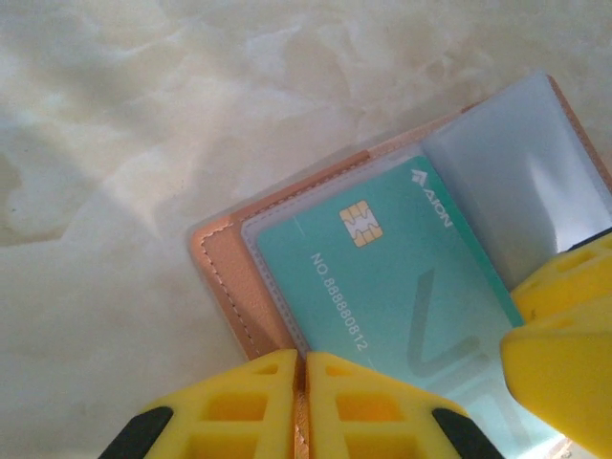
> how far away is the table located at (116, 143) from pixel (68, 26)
Around 3.5 cm.
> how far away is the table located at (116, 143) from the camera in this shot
Around 9.6 cm.
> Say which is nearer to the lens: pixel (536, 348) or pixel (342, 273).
Pixel (536, 348).
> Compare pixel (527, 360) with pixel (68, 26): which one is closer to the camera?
Pixel (527, 360).
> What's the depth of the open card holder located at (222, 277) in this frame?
Around 9.6 cm.
